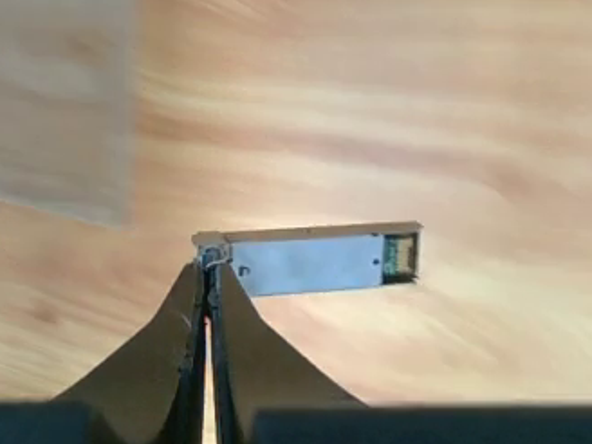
(1) How far is pixel 251,378 from me, looking through this camera?
Solution: 89 millimeters.
(2) How far is pixel 161,203 from me, looking through this camera?
Solution: 436 millimeters.
(3) How far is pixel 114,24 from me, looking through this camera?
Solution: 402 millimeters.
(4) How far is pixel 591,347 from me, looking through this camera?
Solution: 365 millimeters.
(5) How far is pixel 502,361 from me, looking through this camera?
Solution: 383 millimeters.
(6) How far is pixel 585,71 from me, looking through this camera?
Solution: 332 millimeters.
(7) What depth does the camera see pixel 574,55 at?
Solution: 332 millimeters.
(8) How far from pixel 502,361 is pixel 251,378?
Solution: 319 millimeters.
